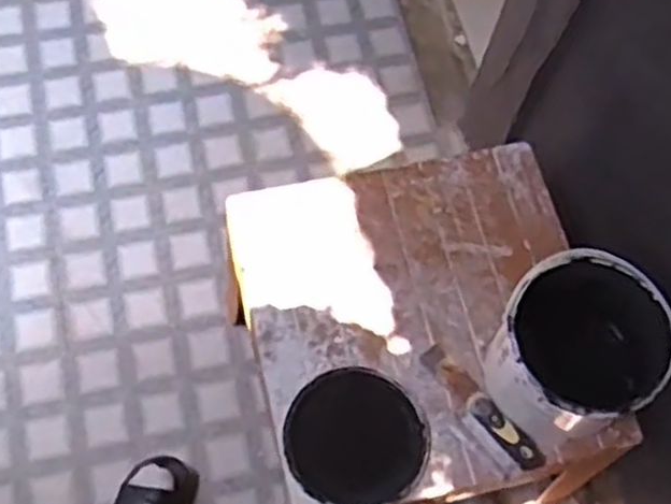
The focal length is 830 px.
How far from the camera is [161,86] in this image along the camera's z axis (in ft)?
5.89

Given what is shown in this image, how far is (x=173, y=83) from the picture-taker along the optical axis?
1807 millimetres

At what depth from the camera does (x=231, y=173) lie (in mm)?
1714

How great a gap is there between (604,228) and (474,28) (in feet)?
2.89

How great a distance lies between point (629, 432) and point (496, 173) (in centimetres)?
40.6

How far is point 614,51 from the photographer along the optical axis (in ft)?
3.65

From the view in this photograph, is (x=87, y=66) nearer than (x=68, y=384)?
No

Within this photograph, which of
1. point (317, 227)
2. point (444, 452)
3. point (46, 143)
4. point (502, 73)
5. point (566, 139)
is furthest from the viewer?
point (46, 143)

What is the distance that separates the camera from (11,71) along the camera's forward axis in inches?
71.09

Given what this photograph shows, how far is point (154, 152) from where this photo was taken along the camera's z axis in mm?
1722

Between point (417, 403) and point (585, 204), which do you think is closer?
point (417, 403)

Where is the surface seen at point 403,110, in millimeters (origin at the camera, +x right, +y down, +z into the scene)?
(148, -309, 1793)

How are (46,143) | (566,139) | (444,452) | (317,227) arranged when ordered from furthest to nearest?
(46,143)
(566,139)
(317,227)
(444,452)

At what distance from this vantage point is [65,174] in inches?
66.69

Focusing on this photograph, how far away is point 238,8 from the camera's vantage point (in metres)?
1.90

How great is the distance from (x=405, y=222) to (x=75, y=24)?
1085 mm

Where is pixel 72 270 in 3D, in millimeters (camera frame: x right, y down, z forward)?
(-512, 36, 1607)

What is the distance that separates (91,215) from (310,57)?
23.45 inches

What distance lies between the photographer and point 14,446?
57.89 inches

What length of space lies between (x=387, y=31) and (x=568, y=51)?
0.70 m

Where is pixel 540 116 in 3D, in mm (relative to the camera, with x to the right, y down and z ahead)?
(342, -226, 1375)

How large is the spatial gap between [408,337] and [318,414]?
0.18 meters

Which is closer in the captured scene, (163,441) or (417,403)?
(417,403)
